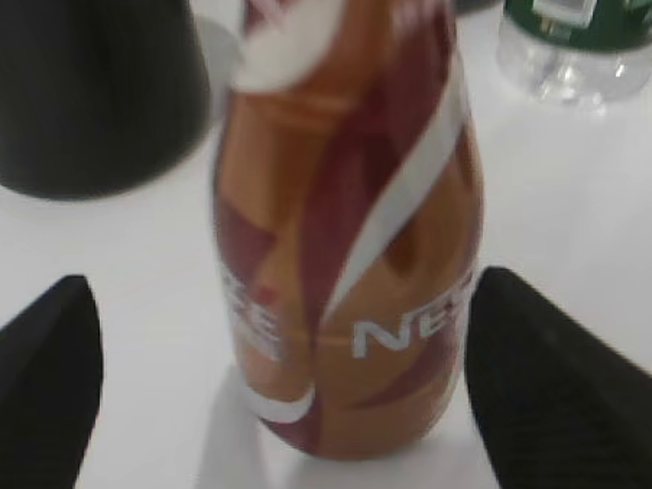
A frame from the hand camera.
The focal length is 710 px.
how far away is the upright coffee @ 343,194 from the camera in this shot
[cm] 11.2 centimeters
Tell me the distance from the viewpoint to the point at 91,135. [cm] 21.6 centimeters
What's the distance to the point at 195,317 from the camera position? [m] 0.203 meters
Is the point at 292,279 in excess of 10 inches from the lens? no
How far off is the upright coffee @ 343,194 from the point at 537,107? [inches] 6.8 inches
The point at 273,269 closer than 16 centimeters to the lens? yes
